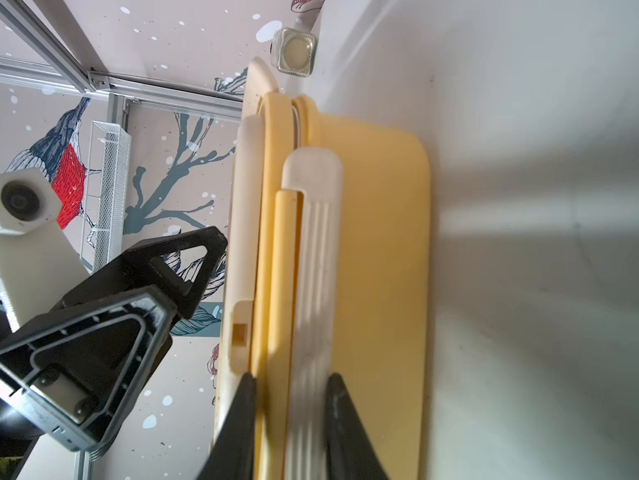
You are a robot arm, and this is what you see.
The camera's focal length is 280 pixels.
shift to point the fingers at the cream latch at (313,284): 0.7 cm right / 3.8 cm up
